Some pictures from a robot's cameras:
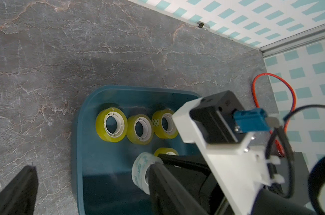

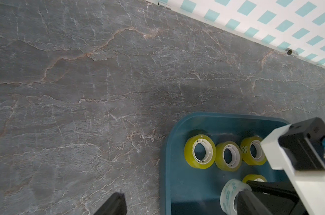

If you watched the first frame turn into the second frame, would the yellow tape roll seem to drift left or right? right
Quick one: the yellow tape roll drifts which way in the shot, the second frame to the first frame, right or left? left
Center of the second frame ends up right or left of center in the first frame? left
